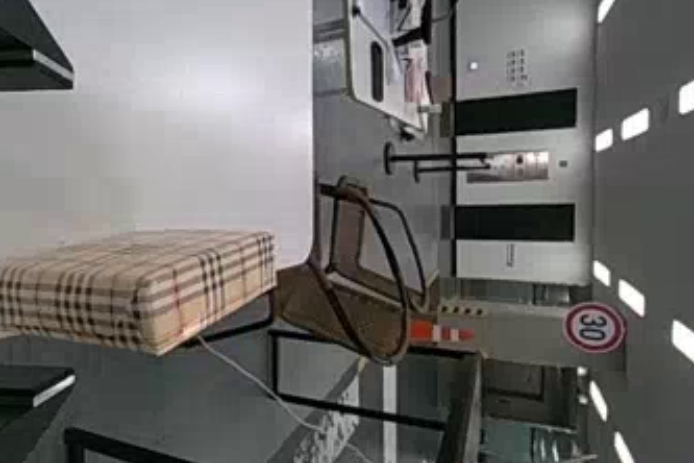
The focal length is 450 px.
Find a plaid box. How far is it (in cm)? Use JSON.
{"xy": [130, 290], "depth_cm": 16.4}
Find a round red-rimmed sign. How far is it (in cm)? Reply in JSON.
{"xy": [592, 322], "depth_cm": 402.2}
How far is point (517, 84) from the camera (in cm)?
906.5
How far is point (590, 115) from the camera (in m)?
8.60
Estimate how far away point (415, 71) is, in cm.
161.1
